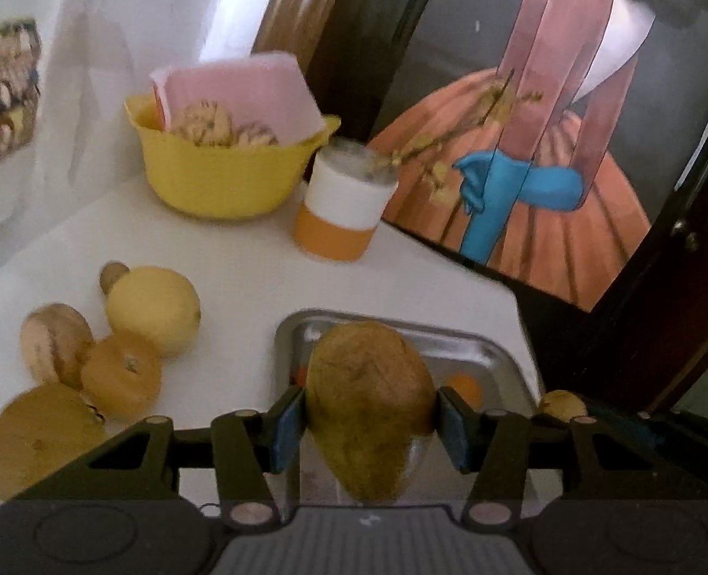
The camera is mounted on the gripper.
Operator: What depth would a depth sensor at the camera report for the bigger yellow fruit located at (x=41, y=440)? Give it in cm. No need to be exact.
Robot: 12 cm
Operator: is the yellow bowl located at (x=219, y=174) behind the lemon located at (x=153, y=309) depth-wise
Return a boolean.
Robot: true
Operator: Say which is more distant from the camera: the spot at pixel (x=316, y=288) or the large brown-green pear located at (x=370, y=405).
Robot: the spot at pixel (x=316, y=288)
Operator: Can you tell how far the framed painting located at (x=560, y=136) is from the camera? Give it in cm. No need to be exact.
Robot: 62 cm
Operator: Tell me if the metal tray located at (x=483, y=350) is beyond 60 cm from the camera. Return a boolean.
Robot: false
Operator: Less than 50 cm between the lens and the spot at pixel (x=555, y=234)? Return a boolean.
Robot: false
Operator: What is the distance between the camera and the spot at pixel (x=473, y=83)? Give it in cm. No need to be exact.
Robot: 60 cm
